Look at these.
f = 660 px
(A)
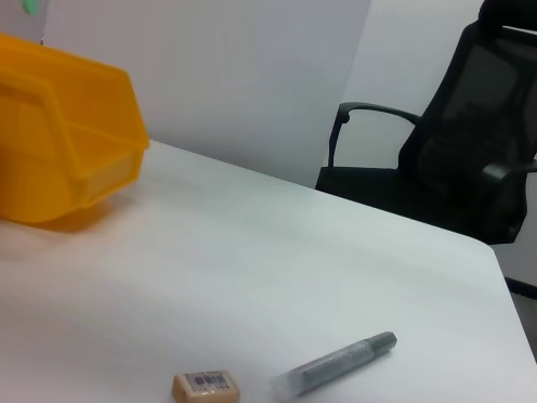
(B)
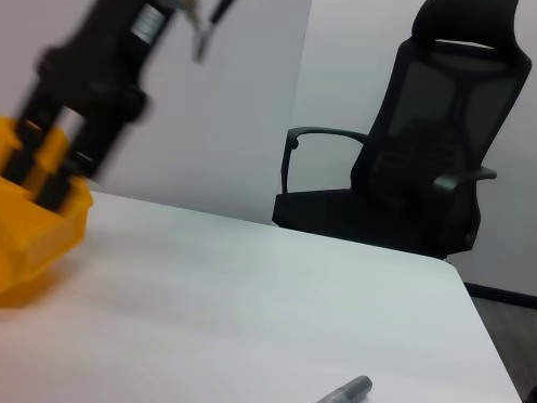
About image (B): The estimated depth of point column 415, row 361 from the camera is 20.6 inches.
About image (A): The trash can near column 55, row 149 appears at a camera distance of 19.3 inches.
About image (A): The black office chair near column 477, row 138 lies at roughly 86.3 inches from the camera.
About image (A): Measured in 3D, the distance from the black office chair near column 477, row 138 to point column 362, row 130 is 25.6 inches.
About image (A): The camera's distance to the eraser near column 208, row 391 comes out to 13.9 inches.
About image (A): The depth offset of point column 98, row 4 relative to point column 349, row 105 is -55.4 inches.
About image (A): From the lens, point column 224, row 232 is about 24.4 inches away.
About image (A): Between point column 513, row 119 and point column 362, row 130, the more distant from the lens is point column 362, row 130.
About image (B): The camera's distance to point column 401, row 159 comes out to 89.1 inches.
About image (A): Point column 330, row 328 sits 19.3 inches from the camera.
